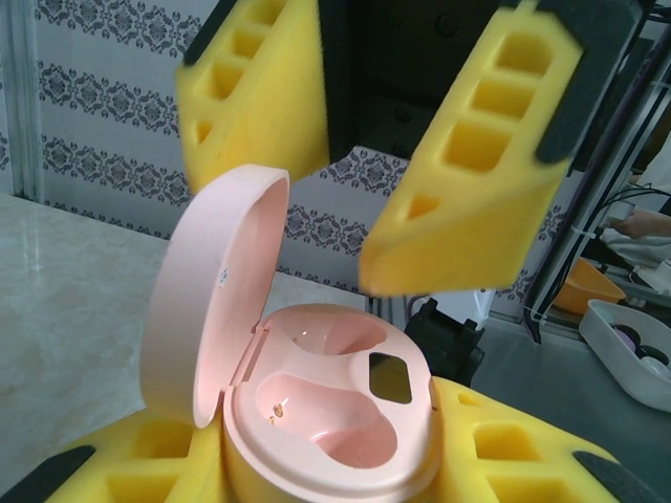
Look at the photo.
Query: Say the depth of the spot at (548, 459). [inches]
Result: I'd say 2.4in.
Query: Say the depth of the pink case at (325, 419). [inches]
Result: I'd say 3.0in.
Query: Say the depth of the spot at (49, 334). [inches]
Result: I'd say 19.2in.
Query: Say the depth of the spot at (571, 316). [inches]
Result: I'd say 34.6in.
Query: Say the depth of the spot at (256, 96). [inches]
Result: I'd say 3.8in.
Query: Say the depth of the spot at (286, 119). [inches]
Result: I'd say 4.4in.
